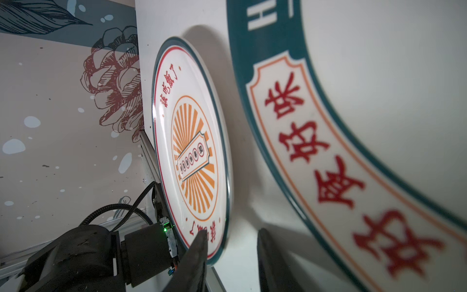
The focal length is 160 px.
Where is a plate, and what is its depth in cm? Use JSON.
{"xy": [188, 124], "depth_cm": 14.8}
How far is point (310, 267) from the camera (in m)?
0.072
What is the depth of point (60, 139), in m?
0.377
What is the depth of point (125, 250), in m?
0.217
